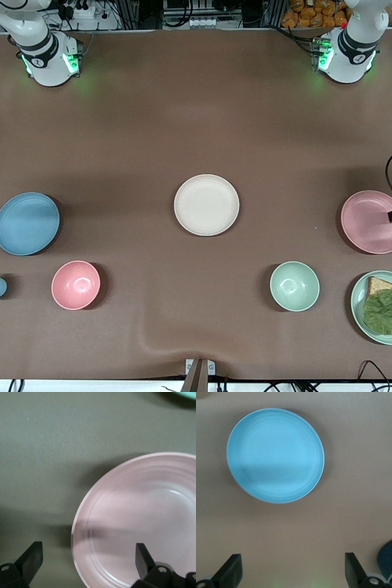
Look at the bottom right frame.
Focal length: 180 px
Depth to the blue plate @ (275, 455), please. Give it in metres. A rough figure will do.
0.38m

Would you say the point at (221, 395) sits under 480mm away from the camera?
yes

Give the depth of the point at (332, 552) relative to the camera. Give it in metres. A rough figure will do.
0.50m

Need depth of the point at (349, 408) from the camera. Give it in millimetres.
329mm

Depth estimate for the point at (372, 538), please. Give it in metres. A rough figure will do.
0.46m

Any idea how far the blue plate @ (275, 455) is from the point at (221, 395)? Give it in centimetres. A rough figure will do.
15cm

